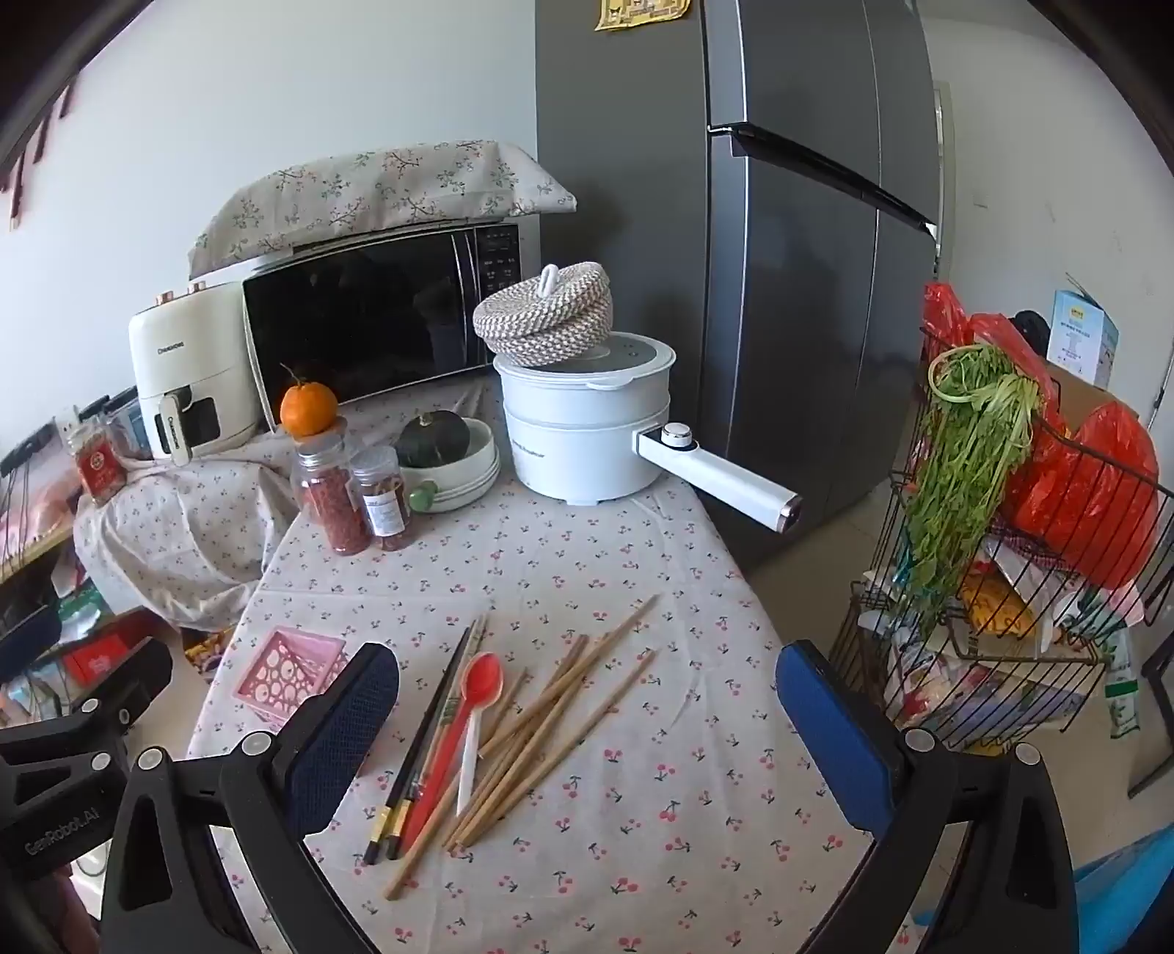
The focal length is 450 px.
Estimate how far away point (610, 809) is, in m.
0.28
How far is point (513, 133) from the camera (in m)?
0.74
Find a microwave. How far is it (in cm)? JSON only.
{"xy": [365, 316], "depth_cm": 57.7}
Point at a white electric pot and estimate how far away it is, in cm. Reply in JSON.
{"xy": [593, 435], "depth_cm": 52.3}
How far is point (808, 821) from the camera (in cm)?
24.9
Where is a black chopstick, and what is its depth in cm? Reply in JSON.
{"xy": [409, 766], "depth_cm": 30.6}
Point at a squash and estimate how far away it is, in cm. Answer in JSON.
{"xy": [434, 439], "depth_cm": 56.6}
